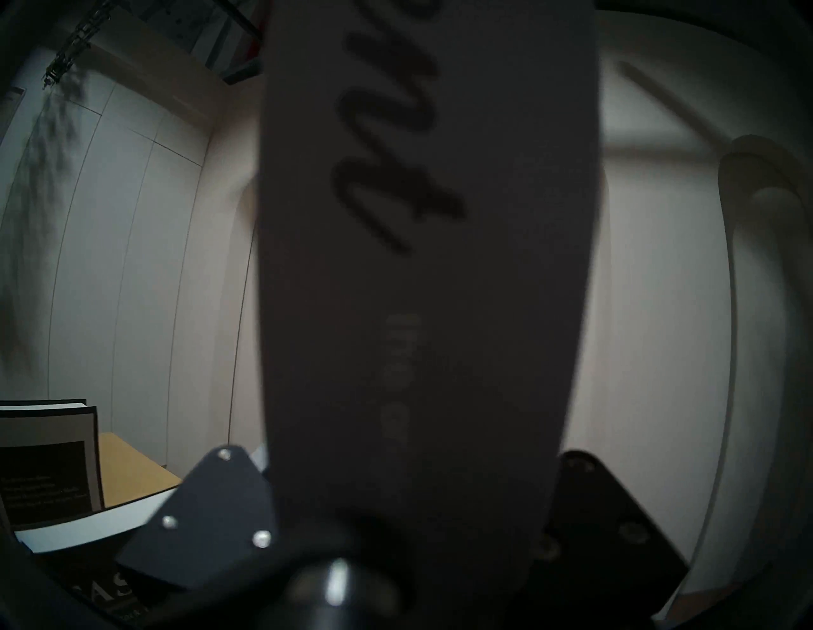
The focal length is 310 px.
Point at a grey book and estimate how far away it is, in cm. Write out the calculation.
Location: (431, 264)
Opposite edges: (258, 309), (583, 316)
Size in pixels = sqrt((583 - 258)**2 + (316 - 309)**2) = 325 px
True size ~ 5.7 cm
Distance from the camera = focal length * true size / size in pixels = 310 * 5.7 / 325 = 5.4 cm
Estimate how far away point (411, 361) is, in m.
0.053
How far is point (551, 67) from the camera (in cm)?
5.2
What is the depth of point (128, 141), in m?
1.494
